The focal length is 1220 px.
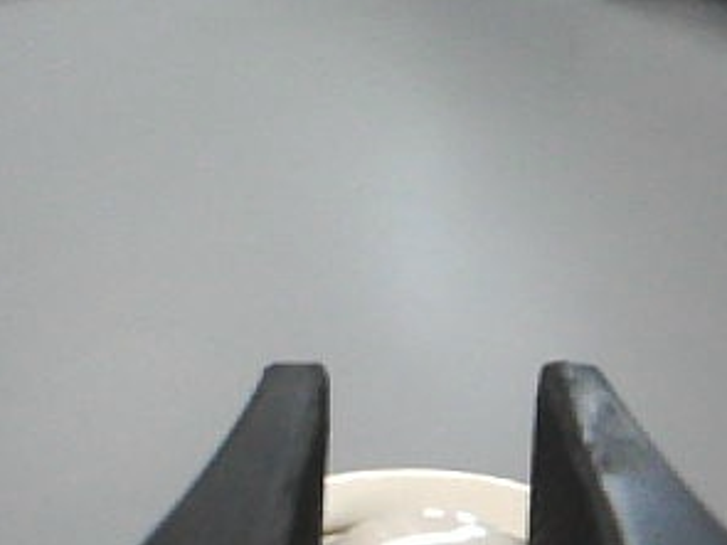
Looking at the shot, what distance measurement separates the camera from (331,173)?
2.38m

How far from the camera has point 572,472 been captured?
100mm

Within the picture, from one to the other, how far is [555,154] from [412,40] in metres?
0.68

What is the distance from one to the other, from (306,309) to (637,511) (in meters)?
1.89

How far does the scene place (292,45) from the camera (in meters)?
2.95

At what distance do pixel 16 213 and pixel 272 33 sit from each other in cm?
102.1

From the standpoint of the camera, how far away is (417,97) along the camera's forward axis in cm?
271.9

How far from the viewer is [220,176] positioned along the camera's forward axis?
2.36m

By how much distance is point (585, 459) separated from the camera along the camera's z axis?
100 mm

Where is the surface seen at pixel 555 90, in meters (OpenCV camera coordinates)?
(0.444, -0.422, 2.774)

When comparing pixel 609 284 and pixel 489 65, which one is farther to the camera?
pixel 489 65

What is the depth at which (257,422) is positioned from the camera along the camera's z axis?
0.347ft

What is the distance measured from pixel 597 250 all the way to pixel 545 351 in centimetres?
33.5

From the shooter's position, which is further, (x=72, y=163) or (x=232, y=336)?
(x=72, y=163)

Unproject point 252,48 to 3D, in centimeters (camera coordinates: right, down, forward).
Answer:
(-27.0, -54.4, 292.5)

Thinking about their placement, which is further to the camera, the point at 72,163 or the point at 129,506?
the point at 72,163

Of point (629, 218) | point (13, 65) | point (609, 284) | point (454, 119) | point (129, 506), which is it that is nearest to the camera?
point (129, 506)

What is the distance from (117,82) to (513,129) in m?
0.89

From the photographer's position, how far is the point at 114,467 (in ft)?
5.45

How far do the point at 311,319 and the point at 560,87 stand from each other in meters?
1.11

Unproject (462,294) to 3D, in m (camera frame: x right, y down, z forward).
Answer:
(0.164, 0.037, 2.030)

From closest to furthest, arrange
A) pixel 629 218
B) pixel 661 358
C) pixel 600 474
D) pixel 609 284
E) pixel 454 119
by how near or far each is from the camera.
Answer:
1. pixel 600 474
2. pixel 661 358
3. pixel 609 284
4. pixel 629 218
5. pixel 454 119

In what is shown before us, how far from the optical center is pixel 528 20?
3158mm
